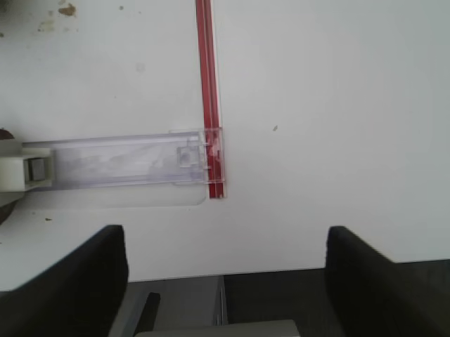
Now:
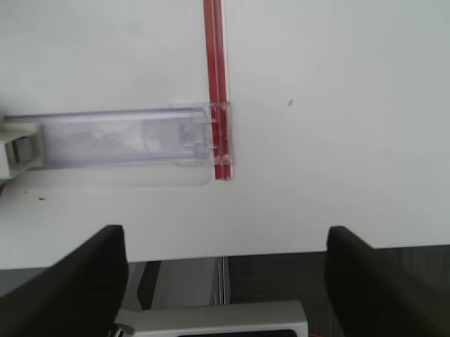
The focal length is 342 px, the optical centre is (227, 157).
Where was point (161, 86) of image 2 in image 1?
[161, 113]
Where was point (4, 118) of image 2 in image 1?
[22, 143]
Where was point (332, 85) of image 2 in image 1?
[311, 111]
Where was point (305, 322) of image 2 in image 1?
[298, 336]
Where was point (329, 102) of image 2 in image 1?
[309, 126]
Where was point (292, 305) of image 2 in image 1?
[286, 323]
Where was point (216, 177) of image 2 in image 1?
[211, 196]
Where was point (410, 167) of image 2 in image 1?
[387, 184]
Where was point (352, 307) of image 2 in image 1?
on the gripper
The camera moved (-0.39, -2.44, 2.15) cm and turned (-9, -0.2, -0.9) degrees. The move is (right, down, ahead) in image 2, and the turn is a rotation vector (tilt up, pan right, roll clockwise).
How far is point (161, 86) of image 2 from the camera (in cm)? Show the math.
In image 1: (161, 113)
Lens distortion: small
Corrected for the turn = (161, 113) rotated by (9, 0.2, 0.9) degrees = (161, 56)
Disparity in y = 56 − 86 = -30 px
Pixels from centre = 56 − 157 = -101 px
Depth = (focal length × move down − pixels from centre × move ahead) / disparity = (342 × (-2.44) − (-101) × 2.15) / (-30) = (-834.48 − (-217.15)) / (-30) = -617.33 / (-30) = 20.6 cm
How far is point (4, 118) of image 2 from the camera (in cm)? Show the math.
In image 1: (22, 143)
Lens distortion: small
Corrected for the turn = (22, 143) rotated by (9, 0.2, 0.9) degrees = (20, 85)
Disparity in y = 85 − 118 = -33 px
Pixels from centre = 85 − 157 = -72 px
Depth = (focal length × move down − pixels from centre × move ahead) / disparity = (342 × (-2.44) − (-72) × 2.15) / (-33) = (-834.48 − (-154.8)) / (-33) = -679.68 / (-33) = 20.6 cm
